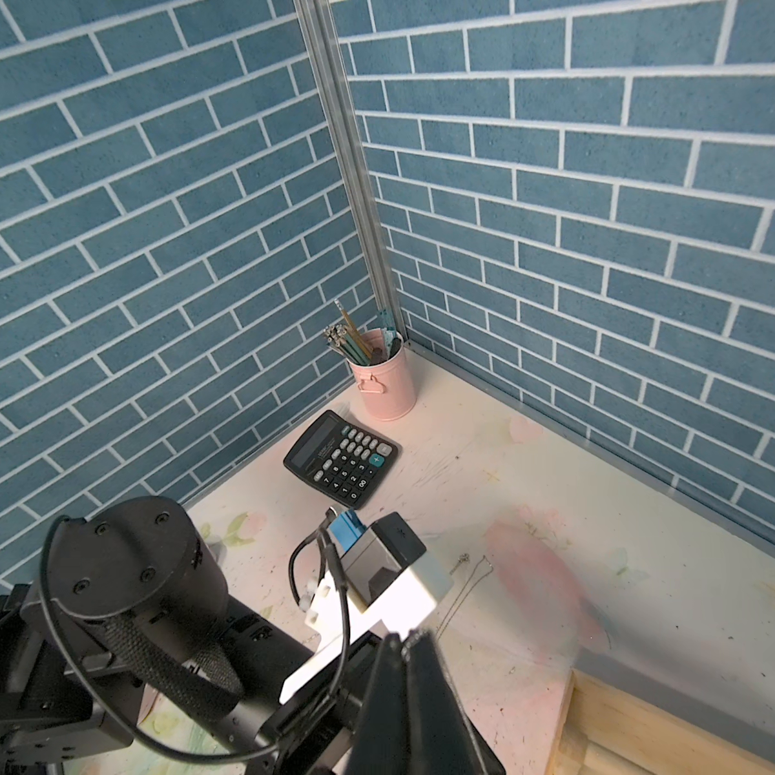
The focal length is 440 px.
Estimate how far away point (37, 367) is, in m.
0.552
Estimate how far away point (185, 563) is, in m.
0.201
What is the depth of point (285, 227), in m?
0.689
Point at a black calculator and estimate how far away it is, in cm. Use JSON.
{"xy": [341, 458], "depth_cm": 67.7}
